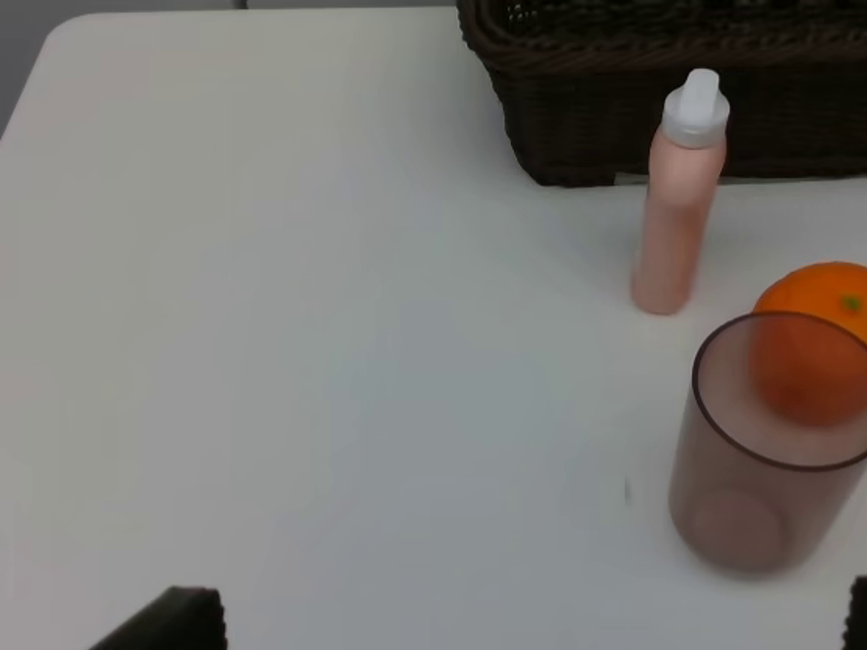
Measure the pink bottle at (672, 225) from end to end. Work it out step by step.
True size ≈ 12.5 cm
Endpoints: (655, 314), (704, 68)
Apparent size = √((704 − 655)² + (314 − 68)²) = 251 px
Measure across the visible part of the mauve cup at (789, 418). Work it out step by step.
True size ≈ 10.5 cm
Endpoints: (759, 572), (809, 316)
Apparent size = √((809 − 759)² + (572 − 316)²) = 261 px
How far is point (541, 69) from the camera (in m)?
0.450
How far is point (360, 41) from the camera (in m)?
0.616
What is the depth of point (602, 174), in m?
0.532
